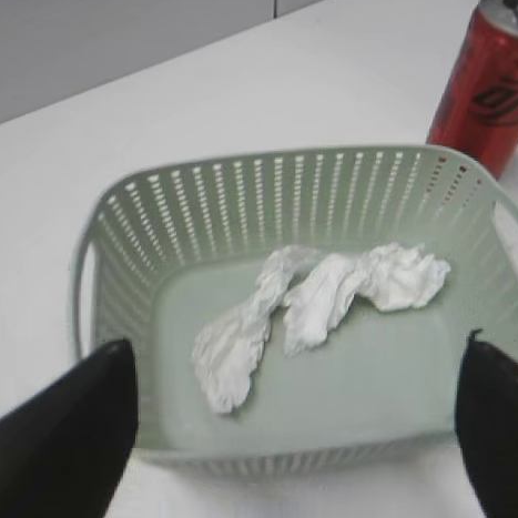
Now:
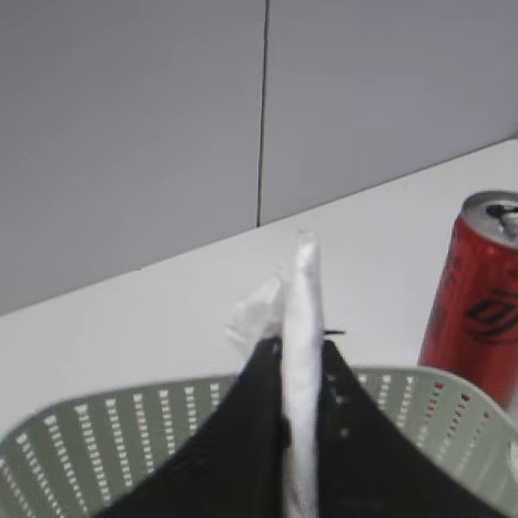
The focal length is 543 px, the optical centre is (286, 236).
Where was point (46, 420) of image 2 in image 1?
[127, 187]
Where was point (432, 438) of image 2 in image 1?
[432, 201]
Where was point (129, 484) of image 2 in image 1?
[192, 236]
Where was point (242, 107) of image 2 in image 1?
out of view
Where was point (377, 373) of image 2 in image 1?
[392, 150]
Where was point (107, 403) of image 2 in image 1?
[172, 174]
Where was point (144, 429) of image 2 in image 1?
[203, 195]
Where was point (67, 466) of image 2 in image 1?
[145, 221]
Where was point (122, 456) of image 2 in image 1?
[186, 215]
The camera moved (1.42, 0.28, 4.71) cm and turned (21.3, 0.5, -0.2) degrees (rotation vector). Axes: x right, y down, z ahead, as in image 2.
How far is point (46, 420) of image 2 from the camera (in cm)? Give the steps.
In image 1: (127, 187)
Lens distortion: small
Without the rotation = (127, 187) rotated by (-21.3, -0.5, 0.2) degrees = (116, 393)
Disparity in x = 116 - 46 = 70 px
Pixels from centre = 116 - 286 = -170 px
Depth = (focal length · move right - pixels from centre · move ahead) / disparity = (543 · 1.42 - (-170) · 4.71) / 70 = (771.06 - (-800.7)) / 70 = 1571.76 / 70 = 22.5 cm
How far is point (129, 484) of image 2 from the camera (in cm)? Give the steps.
In image 1: (192, 236)
Lens distortion: small
Without the rotation = (192, 236) rotated by (-21.3, -0.5, 0.2) degrees = (180, 448)
Disparity in x = 180 - 129 = 51 px
Pixels from centre = 180 - 286 = -106 px
Depth = (focal length · move right - pixels from centre · move ahead) / disparity = (543 · 1.42 - (-106) · 4.71) / 51 = (771.06 - (-499.26)) / 51 = 1270.32 / 51 = 24.9 cm
